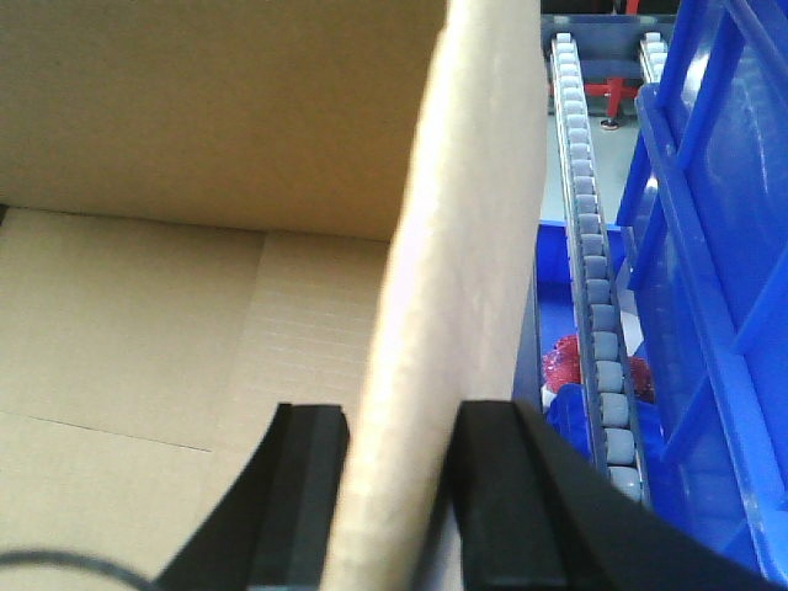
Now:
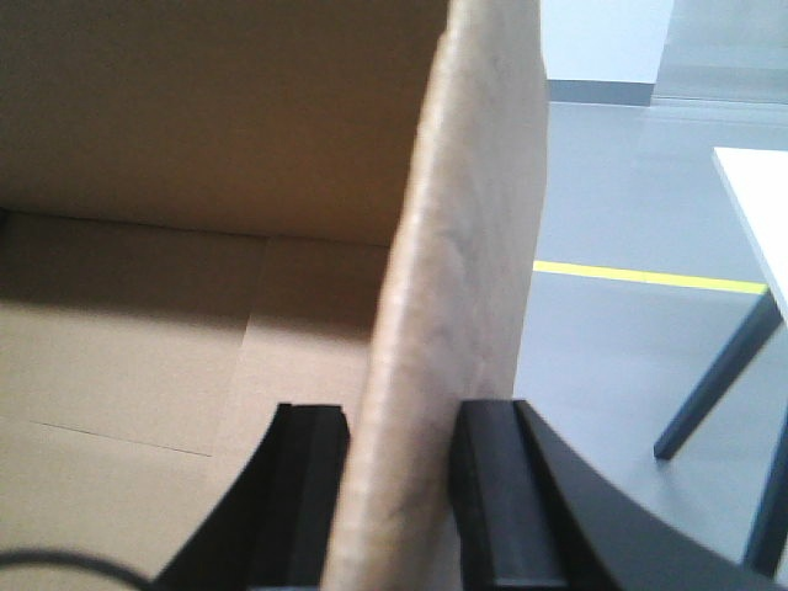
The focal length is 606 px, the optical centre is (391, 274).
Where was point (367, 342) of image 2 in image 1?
[367, 341]
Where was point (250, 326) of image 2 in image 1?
[249, 321]
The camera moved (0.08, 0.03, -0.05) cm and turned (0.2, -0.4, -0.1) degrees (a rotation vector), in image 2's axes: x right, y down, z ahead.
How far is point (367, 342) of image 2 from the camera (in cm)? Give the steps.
Same point in image 1: (367, 341)
Lens distortion: small
With the camera's turn undone = (367, 341) rotated by (-0.2, 0.4, 0.1) degrees = (371, 343)
Disparity in x = 371 - 367 = 4 px, too small to triangulate
Depth ≈ 35.5 cm
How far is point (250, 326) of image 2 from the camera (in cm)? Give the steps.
Same point in image 1: (249, 321)
Lens distortion: small
With the camera's turn undone = (249, 321) rotated by (-0.2, 0.4, 0.1) degrees = (253, 323)
Disparity in x = 253 - 250 = 3 px, too small to triangulate
Depth ≈ 35.6 cm
